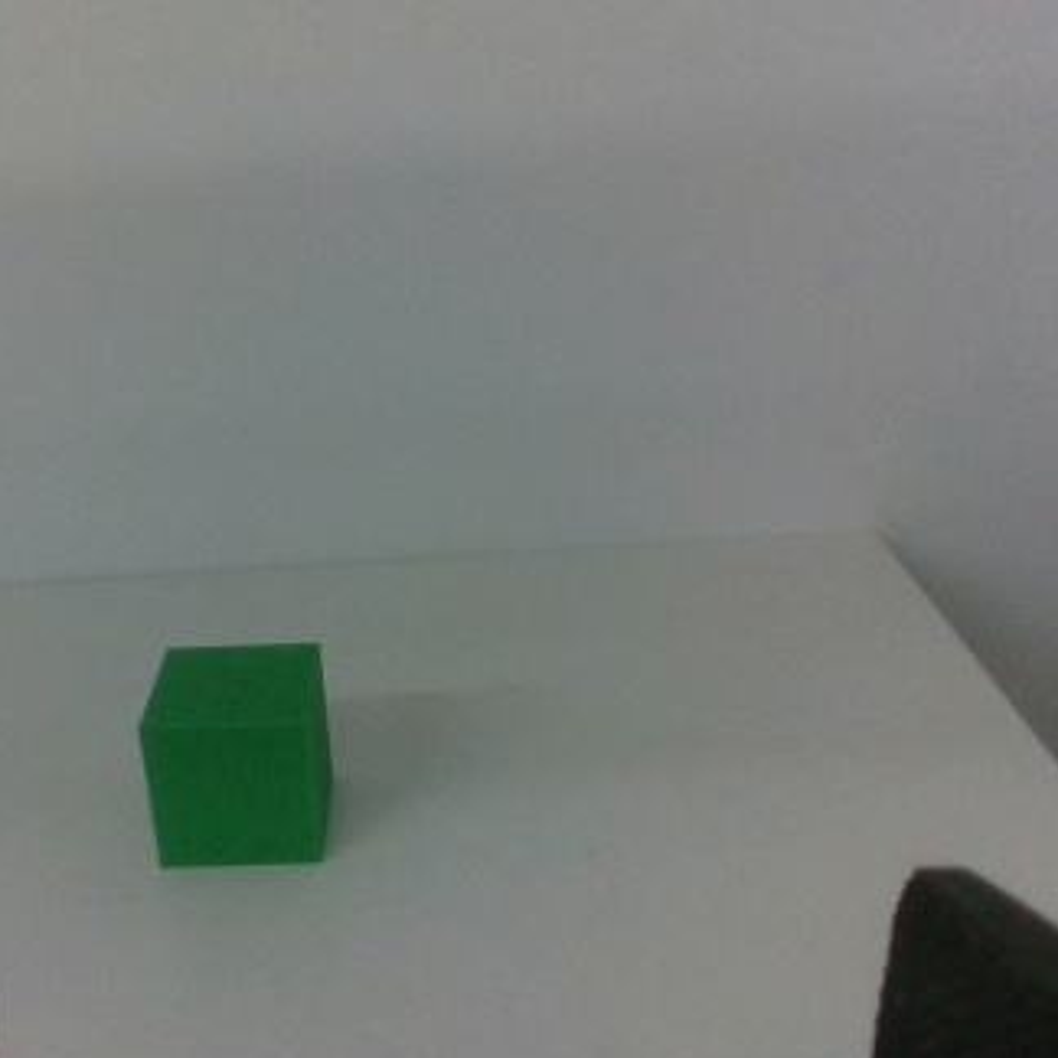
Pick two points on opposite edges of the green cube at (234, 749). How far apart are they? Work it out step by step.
True size ≈ 6.7 cm
Endpoints: (231, 649), (239, 864)
Size in pixels = √((239 - 231)² + (864 - 649)²) = 215 px
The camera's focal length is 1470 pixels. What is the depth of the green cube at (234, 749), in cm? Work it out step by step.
Depth = focal length · true size / size in pixels = 1470 · 6.7 / 215 = 45.8 cm
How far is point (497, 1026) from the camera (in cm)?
38.1
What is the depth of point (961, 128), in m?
0.57
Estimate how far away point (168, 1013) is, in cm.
39.4
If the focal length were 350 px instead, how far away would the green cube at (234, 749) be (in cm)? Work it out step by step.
Depth = focal length · true size / size in pixels = 350 · 6.7 / 215 = 10.9 cm
